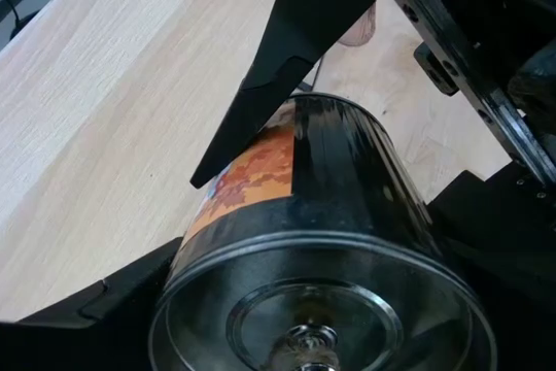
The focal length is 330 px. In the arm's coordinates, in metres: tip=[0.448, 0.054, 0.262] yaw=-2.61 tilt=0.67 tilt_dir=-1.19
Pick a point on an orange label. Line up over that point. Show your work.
Orange label: at (248, 176)
Spot straight below the gripper: (303, 247)
Error right in the picture ≈ -0.019 m
Error up in the picture ≈ 0.018 m
Picture right, in the arm's axes = (cos(yaw), sin(yaw)) = (cos(-2.61), sin(-2.61)) = (-0.862, -0.507)
Picture up, in the arm's axes = (-sin(yaw), cos(yaw)) = (0.507, -0.862)
Move = error right × picture right + error up × picture up = -0.019 × (-0.862, -0.507) + 0.018 × (0.507, -0.862) = (0.026, -0.006) m
Target = tip + move = (0.448, 0.054) + (0.026, -0.006) = (0.474, 0.048) m
Length of the move = √(0.026² + (-0.006)²) = 0.027 m
Lined up already (within 0.02 m)? 0.027 ≥ 0.02, so no
